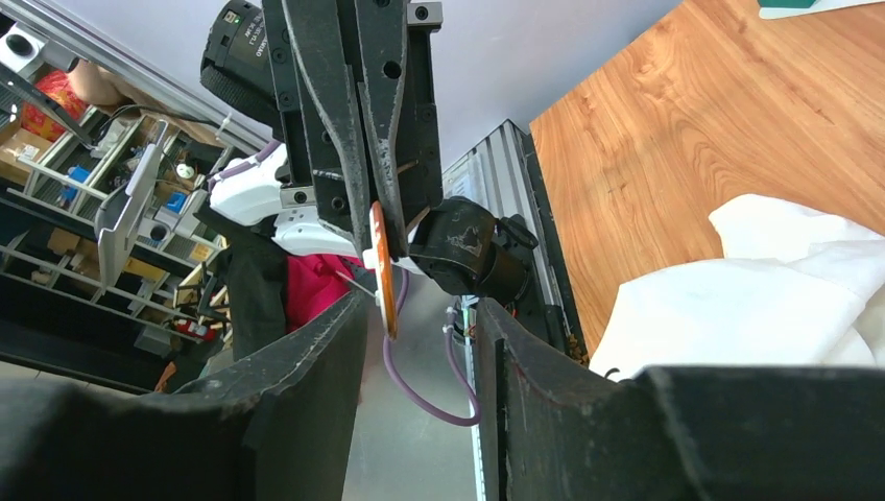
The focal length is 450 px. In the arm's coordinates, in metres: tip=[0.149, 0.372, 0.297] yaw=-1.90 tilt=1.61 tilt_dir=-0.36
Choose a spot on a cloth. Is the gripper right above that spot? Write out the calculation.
Cloth: pixel (779, 305)
Spot straight below the gripper: (731, 477)
Error right in the image ≈ 0.079 m
Error up in the image ≈ 0.064 m
Image right, in the arm's axes = (cos(yaw), sin(yaw)) = (cos(-1.90), sin(-1.90)) = (-0.323, -0.946)
Image up, in the arm's axes = (-sin(yaw), cos(yaw)) = (0.946, -0.323)
Move = error right × image right + error up × image up = 0.079 × (-0.323, -0.946) + 0.064 × (0.946, -0.323) = (0.035, -0.095) m
New position = tip + move = (0.149, 0.372) + (0.035, -0.095) = (0.184, 0.277) m
Distance to move = √(0.035² + (-0.095)²) = 0.101 m
Lined up (within 0.02 m)? 0.101 ≥ 0.02, so no
